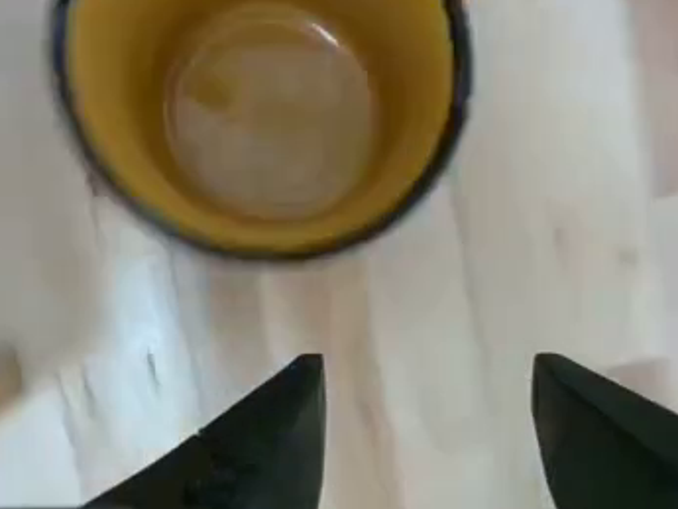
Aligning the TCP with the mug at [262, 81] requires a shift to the left.
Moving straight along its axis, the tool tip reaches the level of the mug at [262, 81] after 7.1 in.
